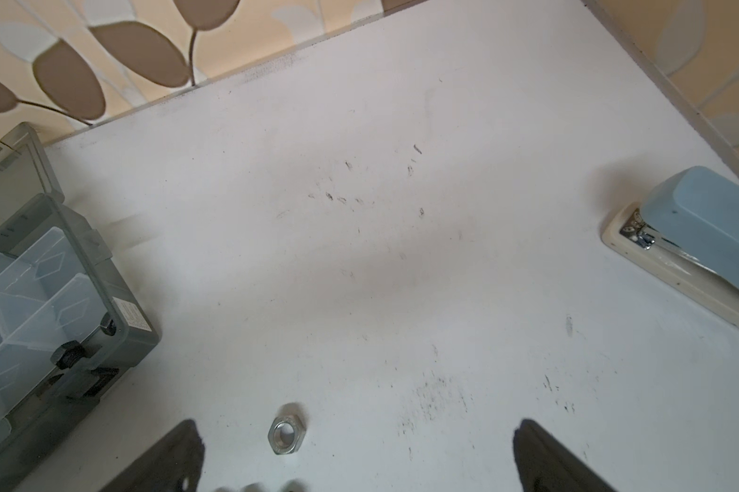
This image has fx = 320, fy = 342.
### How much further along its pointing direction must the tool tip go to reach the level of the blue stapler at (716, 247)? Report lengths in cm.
about 11.3 cm

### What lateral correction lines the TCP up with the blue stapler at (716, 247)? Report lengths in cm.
21.7 cm right

